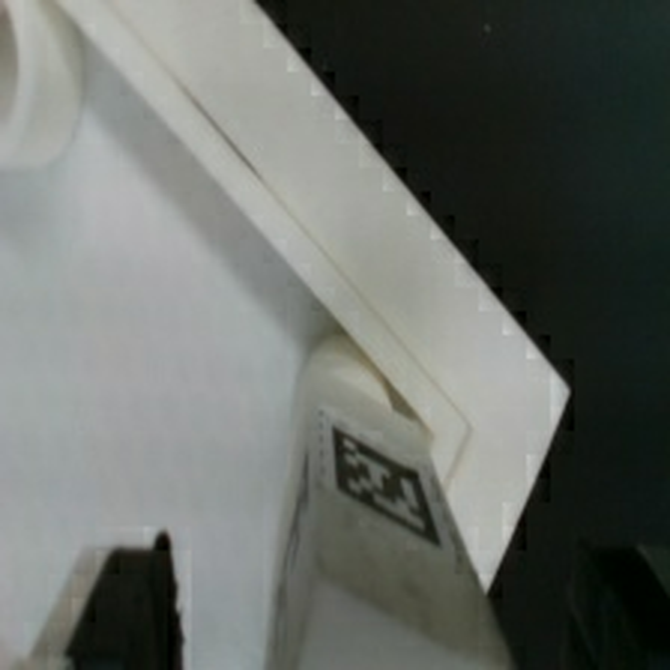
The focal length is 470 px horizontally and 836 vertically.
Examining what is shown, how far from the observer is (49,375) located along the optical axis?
15.4 centimetres

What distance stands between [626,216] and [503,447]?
0.067m

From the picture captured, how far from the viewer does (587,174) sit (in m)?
0.155

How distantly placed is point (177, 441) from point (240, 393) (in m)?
0.023

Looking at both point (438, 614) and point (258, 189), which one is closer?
point (438, 614)

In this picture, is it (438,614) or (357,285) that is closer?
(438,614)

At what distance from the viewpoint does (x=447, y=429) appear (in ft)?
0.438

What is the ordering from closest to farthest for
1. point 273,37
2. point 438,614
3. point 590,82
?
point 438,614
point 273,37
point 590,82

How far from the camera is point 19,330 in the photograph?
5.97 inches

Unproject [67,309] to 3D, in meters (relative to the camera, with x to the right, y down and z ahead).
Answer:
(-0.087, -0.004, 0.152)

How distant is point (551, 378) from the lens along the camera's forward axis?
0.133m

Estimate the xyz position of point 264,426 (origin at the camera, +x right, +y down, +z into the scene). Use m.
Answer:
(-0.025, 0.018, 0.158)

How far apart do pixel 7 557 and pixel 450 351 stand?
152mm

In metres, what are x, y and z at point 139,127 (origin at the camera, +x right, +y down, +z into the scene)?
(-0.062, -0.035, 0.146)

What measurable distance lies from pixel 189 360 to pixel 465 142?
3.86 inches

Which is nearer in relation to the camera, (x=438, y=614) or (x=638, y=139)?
(x=438, y=614)

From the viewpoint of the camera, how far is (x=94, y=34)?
0.118 metres

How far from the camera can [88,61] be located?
142 millimetres

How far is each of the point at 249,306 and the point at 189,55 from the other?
0.162ft

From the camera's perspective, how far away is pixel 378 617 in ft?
0.206

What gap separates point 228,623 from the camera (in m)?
0.166

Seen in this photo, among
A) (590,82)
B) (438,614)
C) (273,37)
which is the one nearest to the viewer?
(438,614)

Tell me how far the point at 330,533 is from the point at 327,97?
0.072m
